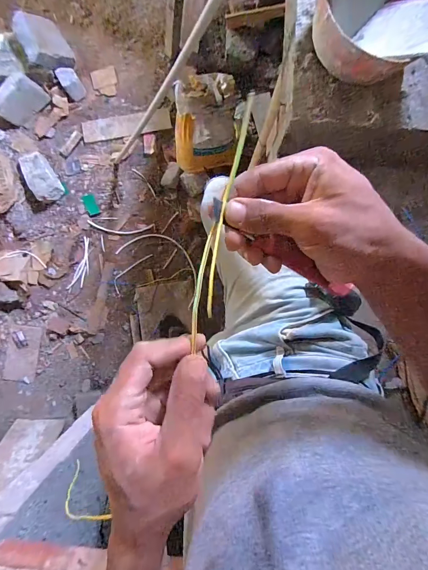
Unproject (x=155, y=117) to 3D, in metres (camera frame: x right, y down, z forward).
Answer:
(-0.249, -0.709, 1.304)

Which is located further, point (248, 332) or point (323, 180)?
point (248, 332)

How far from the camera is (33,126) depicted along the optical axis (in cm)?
134.6

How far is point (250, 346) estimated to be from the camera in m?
0.478

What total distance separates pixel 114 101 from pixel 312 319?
4.604 feet

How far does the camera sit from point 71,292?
1402 millimetres

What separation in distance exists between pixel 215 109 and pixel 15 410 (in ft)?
4.863

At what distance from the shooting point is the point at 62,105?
4.429ft

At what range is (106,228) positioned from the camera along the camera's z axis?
4.537 ft

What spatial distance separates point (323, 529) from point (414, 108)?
574 mm

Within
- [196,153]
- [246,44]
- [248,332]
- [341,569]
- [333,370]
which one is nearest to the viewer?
[341,569]

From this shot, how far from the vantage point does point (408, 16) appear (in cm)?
41.7

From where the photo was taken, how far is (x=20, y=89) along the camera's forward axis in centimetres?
123.8

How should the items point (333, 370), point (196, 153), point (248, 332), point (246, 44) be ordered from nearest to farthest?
point (333, 370) → point (248, 332) → point (196, 153) → point (246, 44)

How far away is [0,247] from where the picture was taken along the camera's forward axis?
1.376m

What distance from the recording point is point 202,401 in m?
0.222

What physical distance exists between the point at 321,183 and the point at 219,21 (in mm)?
1417

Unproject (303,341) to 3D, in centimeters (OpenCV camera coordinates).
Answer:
(12.6, 8.0, 43.4)

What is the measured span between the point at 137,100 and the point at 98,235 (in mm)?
627

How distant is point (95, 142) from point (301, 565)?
154.4 cm

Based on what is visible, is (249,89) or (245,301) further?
(249,89)

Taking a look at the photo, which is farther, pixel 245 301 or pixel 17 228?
pixel 17 228

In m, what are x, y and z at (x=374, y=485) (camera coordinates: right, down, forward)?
(0.126, 0.158, 0.242)
